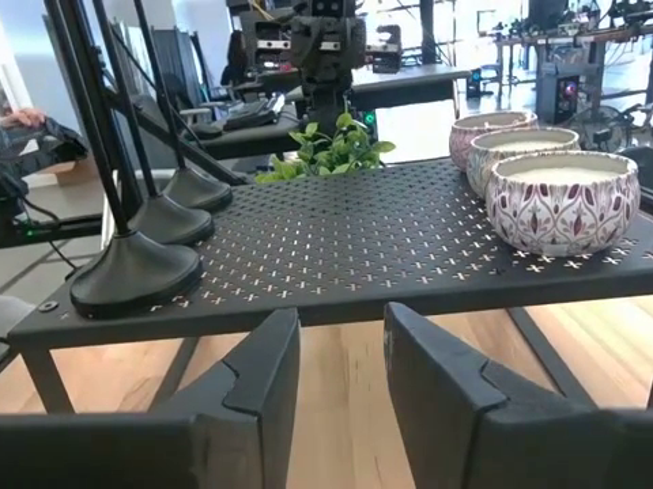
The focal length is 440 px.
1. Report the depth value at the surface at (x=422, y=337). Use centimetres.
Approx. 8.5 cm.
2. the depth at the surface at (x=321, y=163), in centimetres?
Approx. 48.5 cm.
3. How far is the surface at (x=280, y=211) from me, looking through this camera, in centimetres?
Approx. 31.8 cm.
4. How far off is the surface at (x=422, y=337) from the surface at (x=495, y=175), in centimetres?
Approx. 15.3 cm.
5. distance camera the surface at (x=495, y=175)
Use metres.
Approx. 0.215 m.
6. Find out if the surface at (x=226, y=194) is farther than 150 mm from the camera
Yes.
